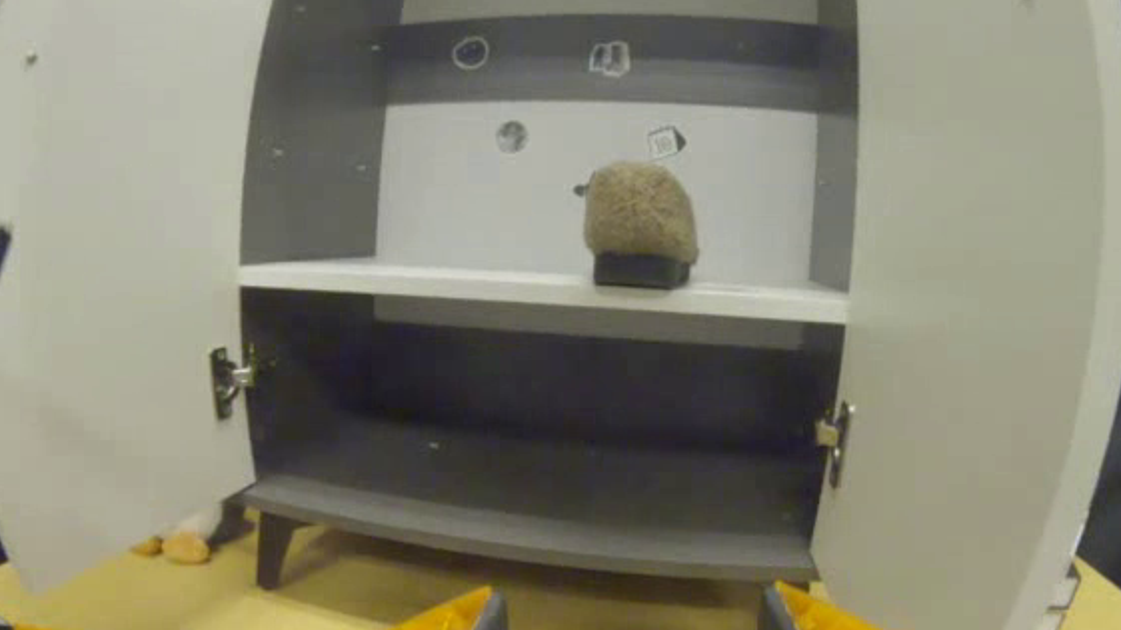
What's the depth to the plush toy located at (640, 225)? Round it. 0.37m.
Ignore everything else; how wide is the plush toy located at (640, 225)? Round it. It measures about 0.07m.
